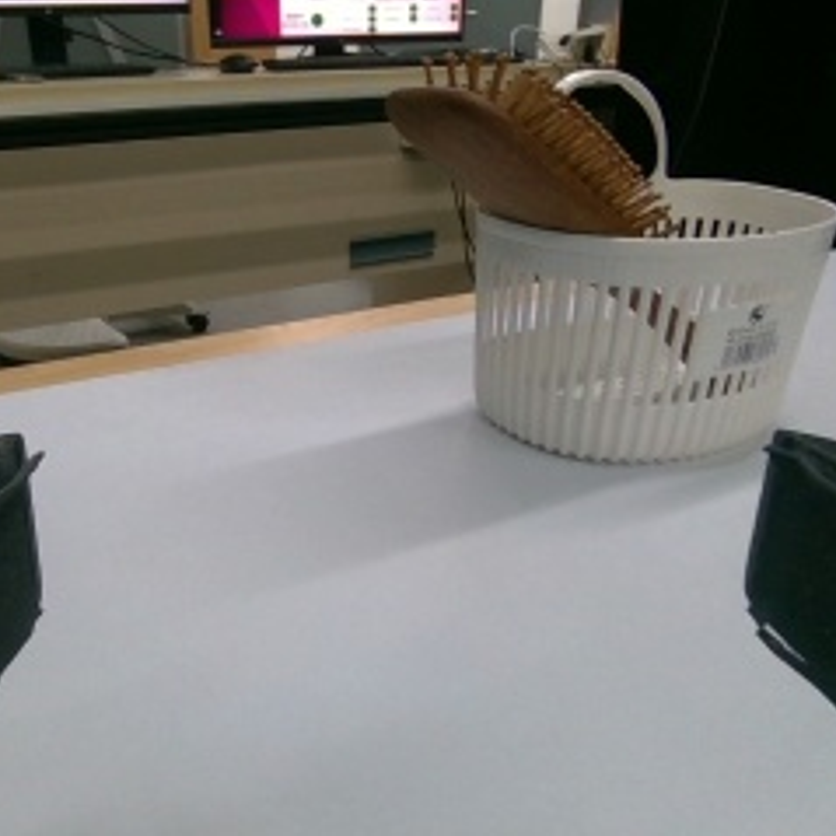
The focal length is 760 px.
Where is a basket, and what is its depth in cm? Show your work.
Location: (638, 330)
Edge pixels: (477, 226), (802, 333)
Size in pixels = sqrt((802 - 477)**2 + (333 - 226)**2) = 342 px
True size ~ 14.5 cm
Depth = focal length * true size / size in pixels = 760 * 14.5 / 342 = 32.2 cm
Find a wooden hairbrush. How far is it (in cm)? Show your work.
Location: (526, 148)
Edge pixels: (484, 208), (576, 107)
Size in pixels = sqrt((576 - 484)**2 + (208 - 107)**2) = 137 px
True size ~ 5.0 cm
Depth = focal length * true size / size in pixels = 760 * 5.0 / 137 = 27.7 cm
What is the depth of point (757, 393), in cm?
32.6
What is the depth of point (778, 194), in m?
0.366
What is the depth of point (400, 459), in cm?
34.4
